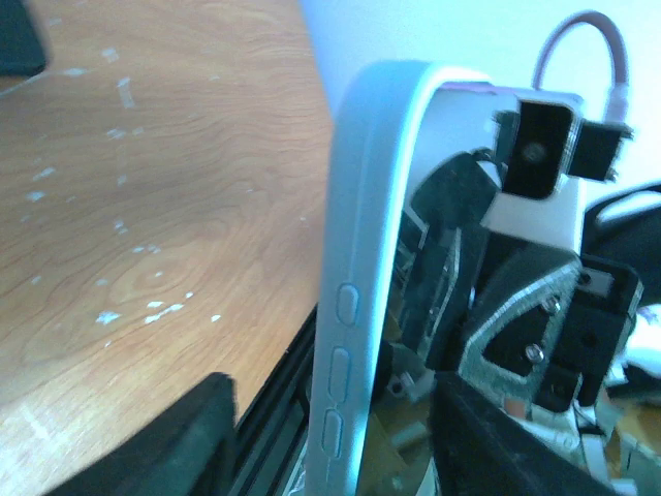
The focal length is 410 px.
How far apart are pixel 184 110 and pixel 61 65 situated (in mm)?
98

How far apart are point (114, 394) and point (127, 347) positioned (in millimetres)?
26

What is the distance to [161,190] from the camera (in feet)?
0.90

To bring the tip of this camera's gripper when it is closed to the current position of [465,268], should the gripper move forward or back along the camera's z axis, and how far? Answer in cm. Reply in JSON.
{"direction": "forward", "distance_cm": 3.0}

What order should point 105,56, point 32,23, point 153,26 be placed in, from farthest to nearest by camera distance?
point 153,26
point 105,56
point 32,23

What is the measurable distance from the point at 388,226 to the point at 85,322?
0.630 ft

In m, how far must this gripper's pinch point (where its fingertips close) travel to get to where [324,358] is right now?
0.009

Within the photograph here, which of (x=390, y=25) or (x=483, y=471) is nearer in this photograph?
(x=483, y=471)

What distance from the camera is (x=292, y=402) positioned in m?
0.38

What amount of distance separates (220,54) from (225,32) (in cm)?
3.4

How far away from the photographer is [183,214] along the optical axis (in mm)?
291

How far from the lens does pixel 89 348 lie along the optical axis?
207 mm

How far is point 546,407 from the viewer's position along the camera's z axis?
0.16m

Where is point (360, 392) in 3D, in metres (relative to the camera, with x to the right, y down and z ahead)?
(0.008, 0.034, 0.095)

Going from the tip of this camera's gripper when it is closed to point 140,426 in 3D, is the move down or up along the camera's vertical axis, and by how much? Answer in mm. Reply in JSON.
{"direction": "down", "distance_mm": 65}

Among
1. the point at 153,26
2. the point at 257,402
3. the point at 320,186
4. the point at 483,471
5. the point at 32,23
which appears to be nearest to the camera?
the point at 483,471

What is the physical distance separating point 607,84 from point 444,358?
0.63 m

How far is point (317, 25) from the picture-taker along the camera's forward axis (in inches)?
25.35

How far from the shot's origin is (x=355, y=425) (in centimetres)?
9.8

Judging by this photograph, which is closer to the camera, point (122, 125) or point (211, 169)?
point (122, 125)

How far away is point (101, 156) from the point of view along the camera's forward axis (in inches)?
9.23

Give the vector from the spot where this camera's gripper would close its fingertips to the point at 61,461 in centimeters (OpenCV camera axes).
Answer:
(-12.4, 6.3, 9.0)

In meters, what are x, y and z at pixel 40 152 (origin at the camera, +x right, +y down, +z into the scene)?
(-0.144, -0.049, 0.201)

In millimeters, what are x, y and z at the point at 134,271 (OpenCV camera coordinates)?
(-116, 13, 242)

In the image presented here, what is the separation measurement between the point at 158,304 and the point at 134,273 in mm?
26

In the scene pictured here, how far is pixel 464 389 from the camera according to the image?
81 mm
